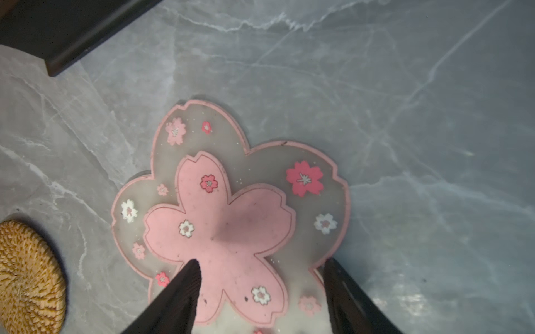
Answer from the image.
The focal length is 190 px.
1. Give the lateral move that would center the gripper on the pink flower coaster located at [231, 225]. (Unit: cm) Reply in plain English.
Close to 1.6 centimetres left.
2. What advance is still needed to bring the fingertips level with the pink flower coaster located at [231, 225], in cm? Reply in plain English.
Roughly 2.1 centimetres.
